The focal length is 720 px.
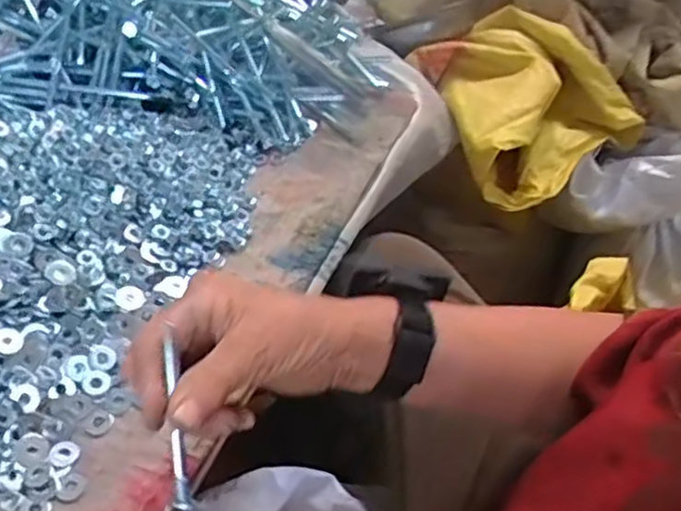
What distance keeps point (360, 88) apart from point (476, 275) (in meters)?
0.325

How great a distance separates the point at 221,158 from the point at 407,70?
241 mm

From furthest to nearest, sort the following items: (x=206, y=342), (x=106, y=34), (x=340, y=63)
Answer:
(x=340, y=63)
(x=106, y=34)
(x=206, y=342)

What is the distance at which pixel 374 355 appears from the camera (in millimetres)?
418

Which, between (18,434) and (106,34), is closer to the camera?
(18,434)

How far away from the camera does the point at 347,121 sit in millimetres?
704

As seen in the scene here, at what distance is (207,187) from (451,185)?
0.349 metres

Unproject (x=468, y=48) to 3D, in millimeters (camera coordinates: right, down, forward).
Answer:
(144, -232, 810)

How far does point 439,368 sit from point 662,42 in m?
0.680

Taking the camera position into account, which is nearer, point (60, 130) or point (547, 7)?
point (60, 130)

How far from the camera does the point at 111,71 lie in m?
0.657

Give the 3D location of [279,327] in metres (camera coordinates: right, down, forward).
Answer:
(-0.032, 0.038, 0.387)

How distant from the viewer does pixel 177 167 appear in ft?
2.020

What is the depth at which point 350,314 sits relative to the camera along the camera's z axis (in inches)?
16.54

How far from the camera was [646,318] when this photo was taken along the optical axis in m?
0.421

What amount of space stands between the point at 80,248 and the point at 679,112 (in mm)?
745

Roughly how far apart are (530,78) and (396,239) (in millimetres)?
277

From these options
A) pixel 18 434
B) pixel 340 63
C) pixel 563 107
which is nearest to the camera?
pixel 18 434

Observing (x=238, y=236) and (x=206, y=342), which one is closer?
(x=206, y=342)

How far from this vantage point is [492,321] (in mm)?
460

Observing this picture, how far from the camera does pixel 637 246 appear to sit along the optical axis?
2.898ft

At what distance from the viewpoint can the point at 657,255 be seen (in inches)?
34.35

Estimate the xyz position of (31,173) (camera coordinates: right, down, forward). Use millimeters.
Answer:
(-236, -63, 562)
